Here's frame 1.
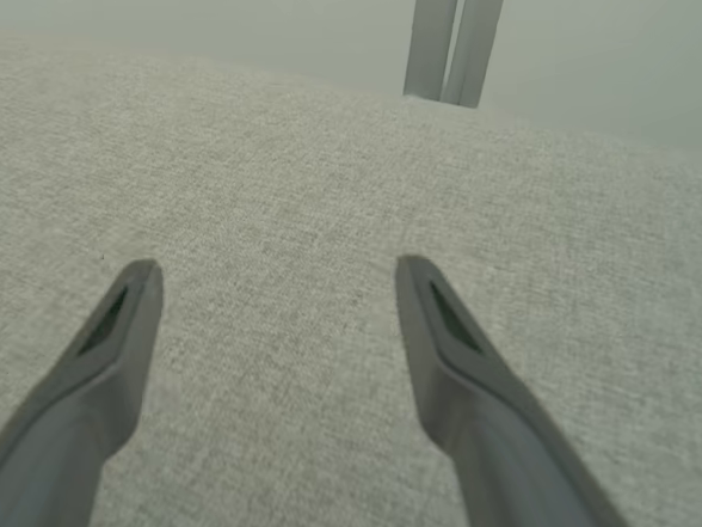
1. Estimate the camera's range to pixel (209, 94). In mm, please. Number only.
263
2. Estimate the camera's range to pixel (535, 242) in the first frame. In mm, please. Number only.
187
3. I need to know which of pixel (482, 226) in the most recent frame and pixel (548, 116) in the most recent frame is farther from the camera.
pixel (548, 116) in the most recent frame
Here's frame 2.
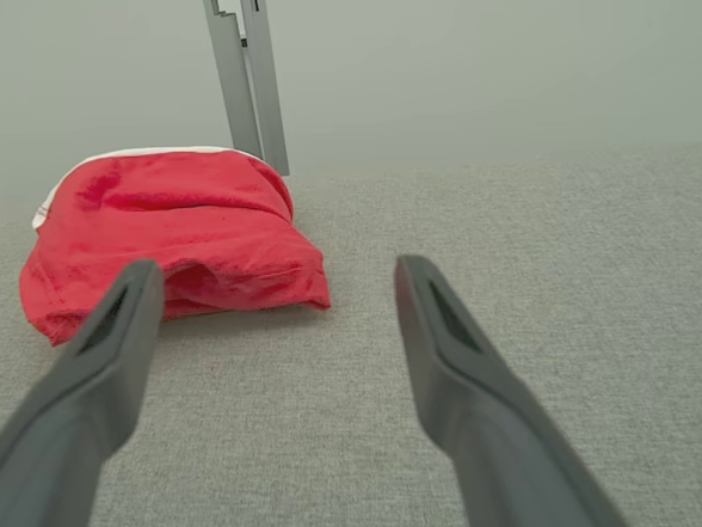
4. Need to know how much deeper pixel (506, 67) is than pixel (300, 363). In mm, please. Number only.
447
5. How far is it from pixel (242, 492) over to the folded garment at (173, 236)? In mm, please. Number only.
142
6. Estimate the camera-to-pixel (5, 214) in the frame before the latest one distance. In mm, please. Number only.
171
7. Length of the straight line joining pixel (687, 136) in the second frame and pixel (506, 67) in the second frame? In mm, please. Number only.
238
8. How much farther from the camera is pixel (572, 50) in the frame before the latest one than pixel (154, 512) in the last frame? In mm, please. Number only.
289
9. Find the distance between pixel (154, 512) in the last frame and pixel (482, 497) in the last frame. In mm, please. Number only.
201
